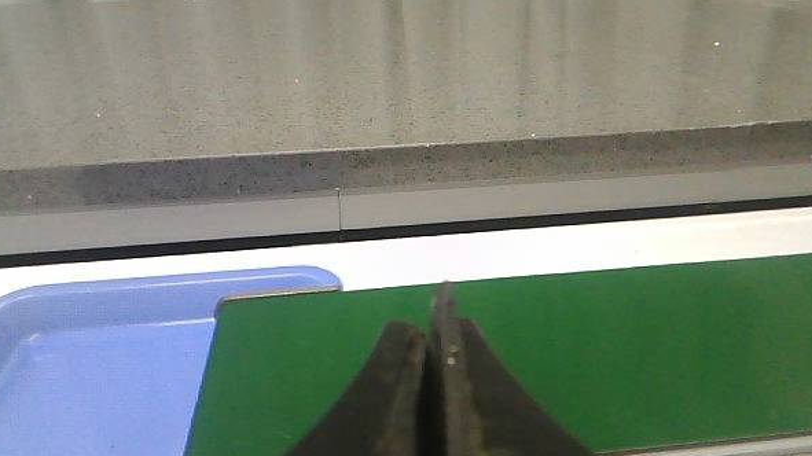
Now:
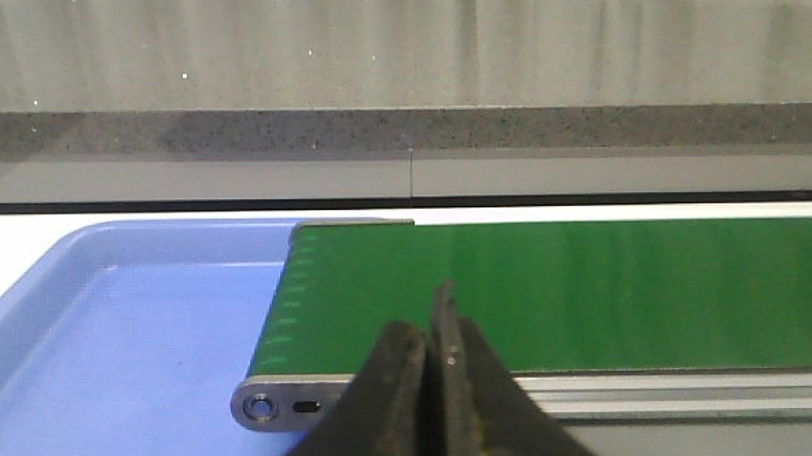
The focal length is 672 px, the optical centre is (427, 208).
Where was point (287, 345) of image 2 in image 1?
[215, 454]
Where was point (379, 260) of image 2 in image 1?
[306, 338]
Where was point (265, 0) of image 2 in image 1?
out of view
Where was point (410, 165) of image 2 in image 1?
[338, 200]
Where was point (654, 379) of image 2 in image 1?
out of view
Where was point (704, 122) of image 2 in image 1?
[619, 150]
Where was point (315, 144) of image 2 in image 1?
[240, 188]
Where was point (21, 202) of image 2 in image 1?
out of view
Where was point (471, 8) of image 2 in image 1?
[396, 7]
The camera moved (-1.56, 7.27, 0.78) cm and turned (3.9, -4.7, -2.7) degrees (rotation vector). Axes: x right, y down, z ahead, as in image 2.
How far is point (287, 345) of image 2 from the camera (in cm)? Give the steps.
Same point in image 1: (215, 454)
Lens distortion: small
Corrected for the turn = (215, 454) rotated by (-3.9, 4.7, 2.7) degrees = (257, 492)
Shift in y = 492 - 345 = 147 px
Pixels from centre = 492 - 208 = 284 px
Depth = (focal length × move down - pixels from centre × move ahead) / shift = (672 × 7.27 - 284 × 0.78) / 147 = (4885.44 - 221.52) / 147 = 4663.92 / 147 = 31.7 cm
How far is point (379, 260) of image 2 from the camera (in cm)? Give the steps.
Same point in image 1: (306, 338)
Lens distortion: small
Corrected for the turn = (306, 338) rotated by (-3.9, 4.7, 2.7) degrees = (354, 380)
Shift in y = 380 - 260 = 120 px
Pixels from centre = 380 - 208 = 172 px
Depth = (focal length × move down - pixels from centre × move ahead) / shift = (672 × 7.27 - 172 × 0.78) / 120 = (4885.44 - 134.16) / 120 = 4751.28 / 120 = 39.6 cm
